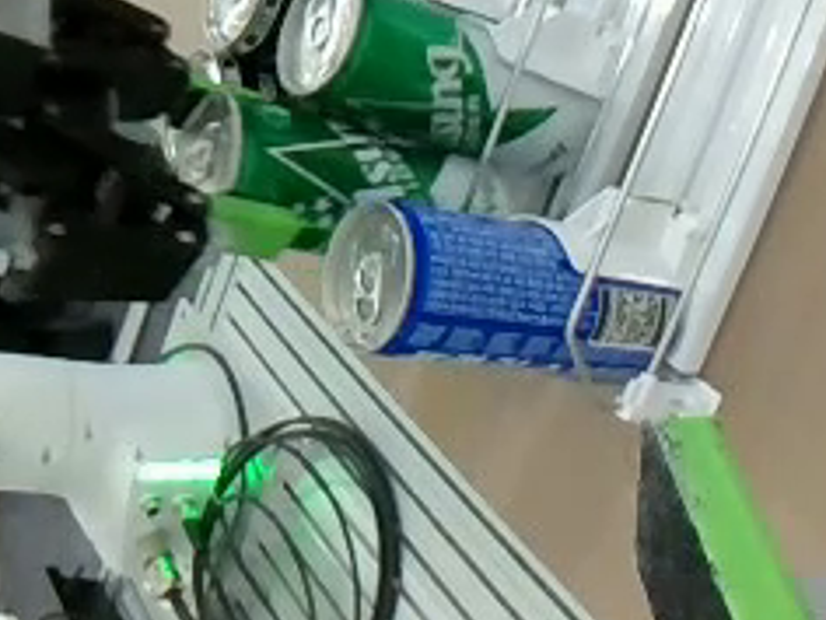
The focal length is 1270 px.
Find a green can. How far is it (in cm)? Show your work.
Position in the image: (379, 57)
Edge pixels: (414, 137), (459, 16)
Size in the image = √((459 - 414)² + (137 - 16)²) = 129 px
Real size ≈ 5.1 cm
Distance = focal length × real size / size in the image = 1270 × 5.1 / 129 = 50.2 cm
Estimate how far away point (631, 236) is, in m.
0.463
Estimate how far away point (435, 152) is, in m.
0.499
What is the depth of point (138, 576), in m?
1.002
